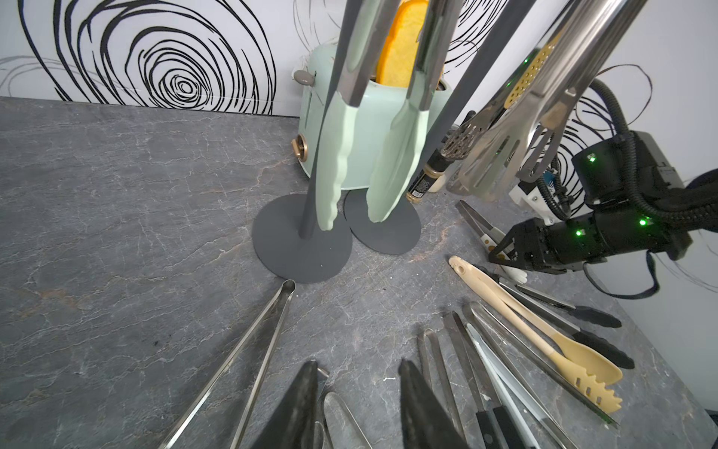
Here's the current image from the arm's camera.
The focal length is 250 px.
Q: Please estimate the fingertips' distance from the mint-green toaster at column 382, row 100. No need to be exact. Don't use digits.
A: thirty centimetres
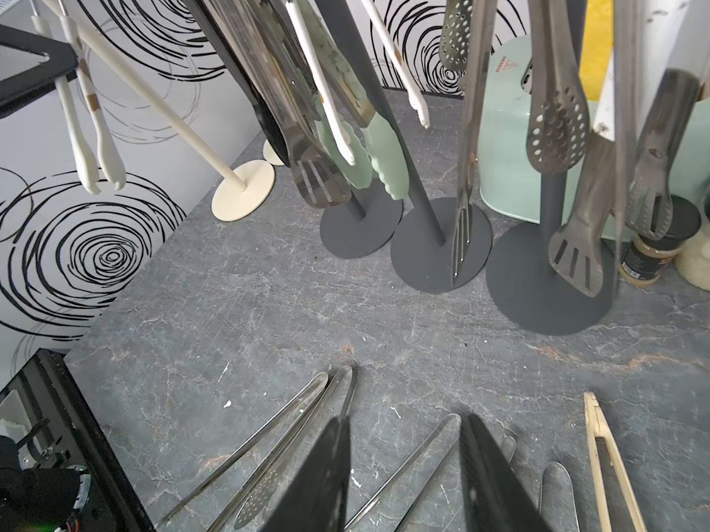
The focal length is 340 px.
Q: Please estimate the fingertips' distance from the pale green round container at column 509, row 177. No need to be exact. Don't use digits.
A: thirty-three centimetres
